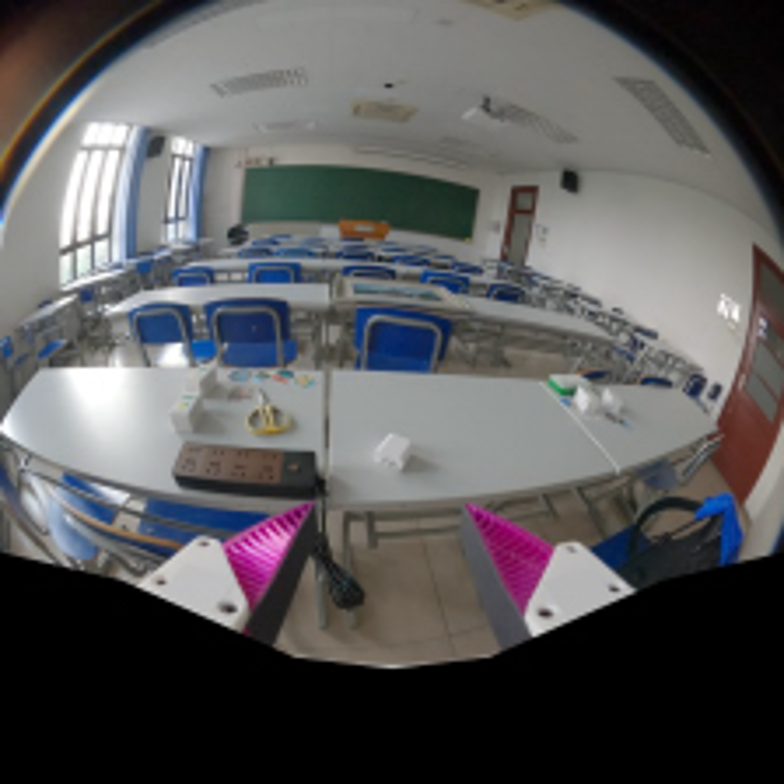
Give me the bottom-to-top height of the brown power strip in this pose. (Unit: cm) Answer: Approx. 3 centimeters.
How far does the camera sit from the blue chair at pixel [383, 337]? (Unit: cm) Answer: Approx. 119 centimeters.
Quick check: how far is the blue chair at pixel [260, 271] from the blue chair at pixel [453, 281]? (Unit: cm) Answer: Approx. 138 centimeters.
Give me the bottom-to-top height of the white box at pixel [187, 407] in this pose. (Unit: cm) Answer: Approx. 4 centimeters.
